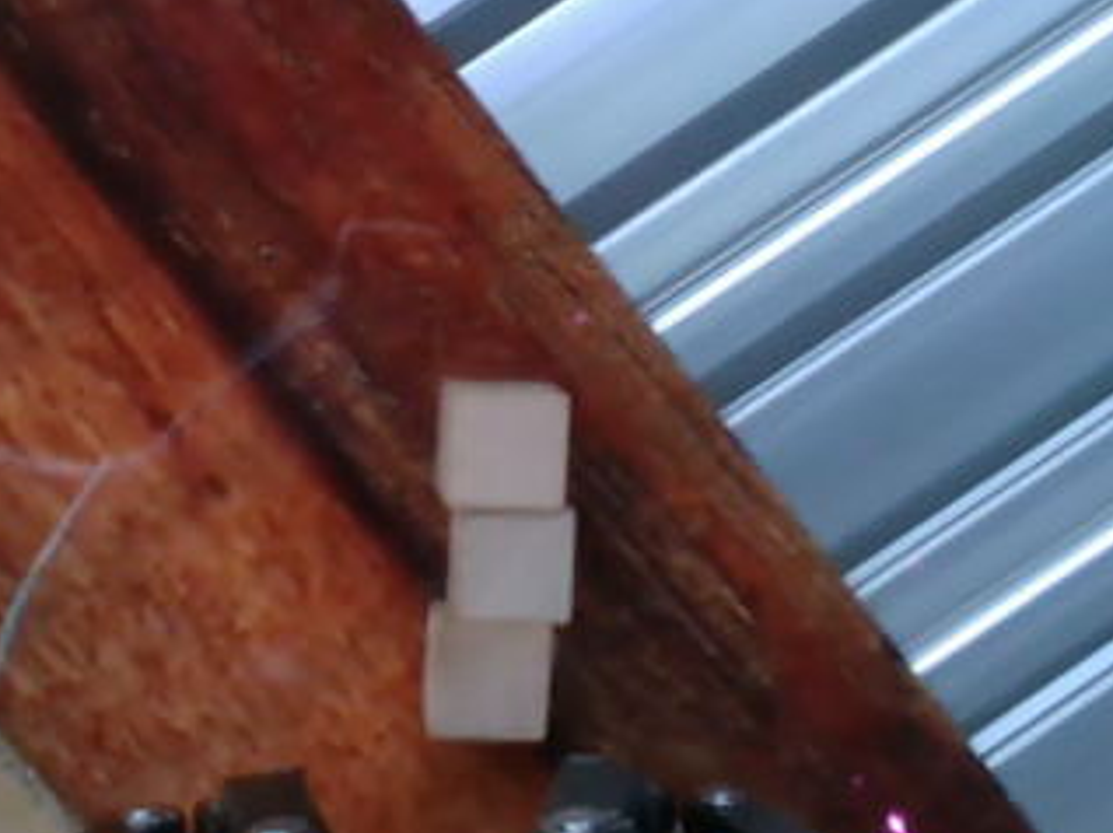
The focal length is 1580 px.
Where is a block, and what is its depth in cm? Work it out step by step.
Location: (505, 418)
Endpoints: (439, 446), (568, 446)
Span in the image = 568 - 439 = 129 px
Real span: about 2.2 cm
Distance from the camera = focal length * real span / span in the image = 1580 * 2.2 / 129 = 26.9 cm
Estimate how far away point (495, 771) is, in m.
0.286
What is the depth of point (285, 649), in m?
0.282
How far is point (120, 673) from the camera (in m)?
0.280
